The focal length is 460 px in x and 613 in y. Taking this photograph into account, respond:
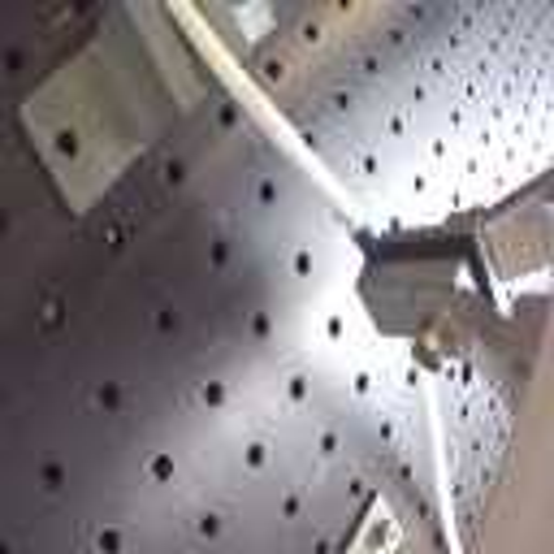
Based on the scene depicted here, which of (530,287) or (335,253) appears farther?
(530,287)

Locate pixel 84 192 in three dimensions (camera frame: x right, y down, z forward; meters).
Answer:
(-0.051, -0.017, 0.110)

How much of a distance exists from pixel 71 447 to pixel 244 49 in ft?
0.303

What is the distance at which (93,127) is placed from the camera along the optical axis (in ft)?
0.365

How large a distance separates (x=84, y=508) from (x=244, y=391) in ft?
0.189

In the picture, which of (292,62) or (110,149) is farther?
(292,62)

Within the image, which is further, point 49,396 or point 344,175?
point 344,175

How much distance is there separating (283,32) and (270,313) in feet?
0.246

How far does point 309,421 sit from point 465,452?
0.118m

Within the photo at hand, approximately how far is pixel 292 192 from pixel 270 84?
1.15 inches

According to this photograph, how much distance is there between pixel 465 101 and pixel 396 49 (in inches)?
2.42

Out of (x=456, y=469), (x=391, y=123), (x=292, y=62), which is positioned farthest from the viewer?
(x=456, y=469)

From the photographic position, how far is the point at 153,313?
126 mm

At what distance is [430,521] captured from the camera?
21.1cm

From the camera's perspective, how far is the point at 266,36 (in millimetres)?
150

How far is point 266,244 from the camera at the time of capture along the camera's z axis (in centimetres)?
15.0

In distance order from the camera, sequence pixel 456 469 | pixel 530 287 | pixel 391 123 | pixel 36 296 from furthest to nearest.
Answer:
pixel 530 287, pixel 456 469, pixel 391 123, pixel 36 296

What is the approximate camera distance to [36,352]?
0.348 feet

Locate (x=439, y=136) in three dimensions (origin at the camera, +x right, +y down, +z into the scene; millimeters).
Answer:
(78, -54, 212)

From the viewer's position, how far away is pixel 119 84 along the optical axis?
0.113 metres

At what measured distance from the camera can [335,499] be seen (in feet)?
0.558

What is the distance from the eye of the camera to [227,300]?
0.462 feet

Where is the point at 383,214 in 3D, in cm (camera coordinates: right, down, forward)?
(4.2, -2.1, 18.5)
